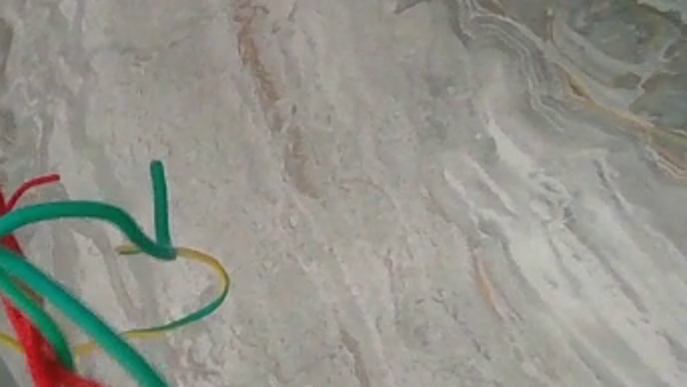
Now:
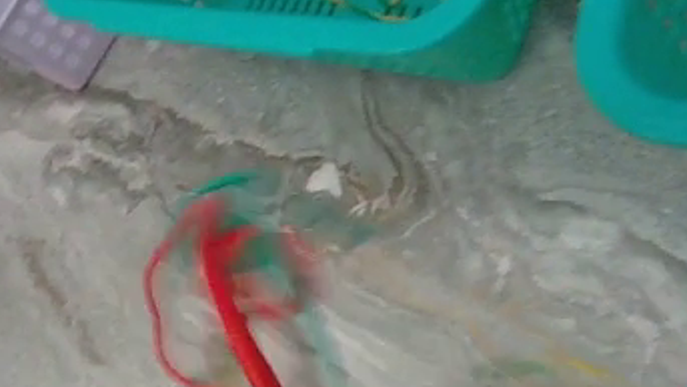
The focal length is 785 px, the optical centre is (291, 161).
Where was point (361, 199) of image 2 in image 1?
out of view
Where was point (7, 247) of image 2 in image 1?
[214, 0]
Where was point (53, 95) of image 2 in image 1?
out of view
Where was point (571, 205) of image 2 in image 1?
out of view
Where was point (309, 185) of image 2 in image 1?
out of view
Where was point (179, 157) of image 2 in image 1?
out of view
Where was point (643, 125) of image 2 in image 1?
out of view
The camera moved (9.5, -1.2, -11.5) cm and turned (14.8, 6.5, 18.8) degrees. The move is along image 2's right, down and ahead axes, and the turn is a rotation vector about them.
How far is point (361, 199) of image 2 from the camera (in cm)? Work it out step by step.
Match in image 1: out of view, so can't triangulate
Depth by eye: about 38.3 cm
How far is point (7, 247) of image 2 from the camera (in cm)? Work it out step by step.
Match in image 1: (214, 0)
Lens distortion: small
Corrected for the turn = (214, 0) rotated by (-14.8, -6.5, -18.8) degrees = (110, 249)
Disparity in x = 110 - 7 = 103 px
Pixels from centre = 110 - 291 = -181 px
Depth = (focal length * move right - pixels from centre * move ahead) / disparity = (785 * 9.5 - (-181) * (-11.5)) / 103 = (7457.5 - 2081.5) / 103 = 5376 / 103 = 52.2 cm
